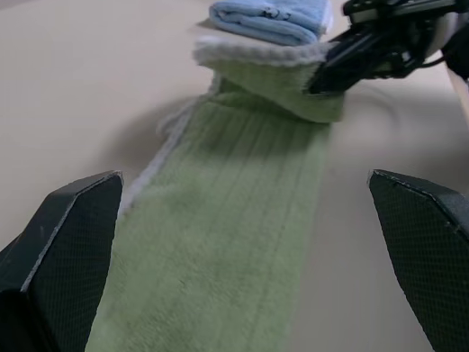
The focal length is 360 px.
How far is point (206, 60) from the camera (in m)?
0.224
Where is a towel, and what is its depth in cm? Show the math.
Position in the image: (280, 14)
Endpoints: (211, 7), (332, 20)
Apparent size = sqrt((332 - 211)**2 + (20 - 7)**2) = 122 px
True size ~ 16.8 cm
Distance from the camera = focal length * true size / apparent size = 360 * 16.8 / 122 = 49.6 cm
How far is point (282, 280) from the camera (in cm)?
18.0
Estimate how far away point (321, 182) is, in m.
0.248
